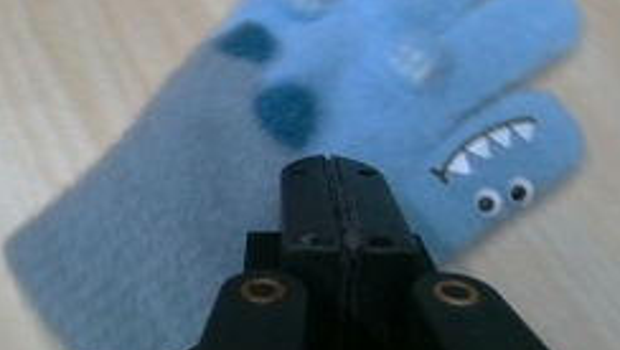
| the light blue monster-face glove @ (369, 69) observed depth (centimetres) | 12.8 |
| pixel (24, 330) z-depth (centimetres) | 11.3 |
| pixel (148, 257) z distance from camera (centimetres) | 9.9 |
